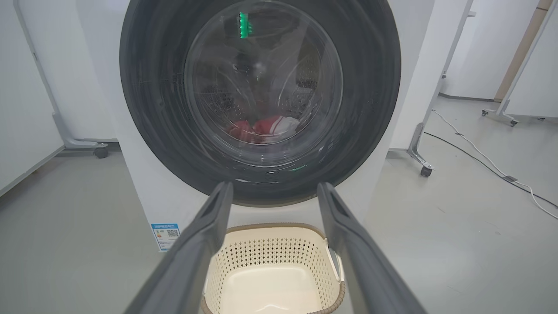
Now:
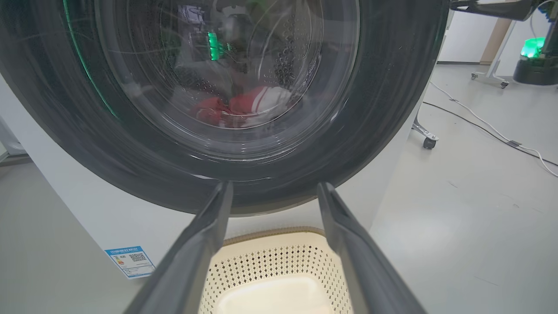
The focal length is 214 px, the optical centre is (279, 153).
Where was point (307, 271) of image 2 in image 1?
[301, 262]
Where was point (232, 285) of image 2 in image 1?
[240, 265]
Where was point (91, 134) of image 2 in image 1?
[169, 138]
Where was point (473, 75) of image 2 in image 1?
[484, 111]
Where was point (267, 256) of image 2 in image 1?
[270, 245]
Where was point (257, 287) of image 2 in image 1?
[259, 270]
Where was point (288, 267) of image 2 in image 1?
[286, 257]
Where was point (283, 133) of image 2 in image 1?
[290, 150]
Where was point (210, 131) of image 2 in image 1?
[239, 144]
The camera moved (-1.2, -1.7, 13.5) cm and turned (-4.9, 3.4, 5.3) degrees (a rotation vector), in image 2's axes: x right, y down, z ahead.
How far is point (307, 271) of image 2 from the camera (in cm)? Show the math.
Match in image 1: (301, 262)
Lens distortion: small
With the camera's turn undone = (301, 262) rotated by (4.9, -3.4, -5.3) degrees = (296, 238)
Disparity in y = 238 - 271 = -33 px
Pixels from centre = 238 - 153 = 85 px
Depth = (focal length * move down - pixels from centre * move ahead) / disparity = (214 * (-1.7) - 85 * 13.5) / (-33) = (-363.8 - 1147.5) / (-33) = -1511.3 / (-33) = 45.8 cm
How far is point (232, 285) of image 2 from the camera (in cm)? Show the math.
Match in image 1: (240, 265)
Lens distortion: small
With the camera's turn undone = (240, 265) rotated by (4.9, -3.4, -5.3) degrees = (238, 247)
Disparity in y = 247 - 285 = -38 px
Pixels from centre = 247 - 153 = 94 px
Depth = (focal length * move down - pixels from centre * move ahead) / disparity = (214 * (-1.7) - 94 * 13.5) / (-38) = (-363.8 - 1269) / (-38) = -1632.8 / (-38) = 43.0 cm
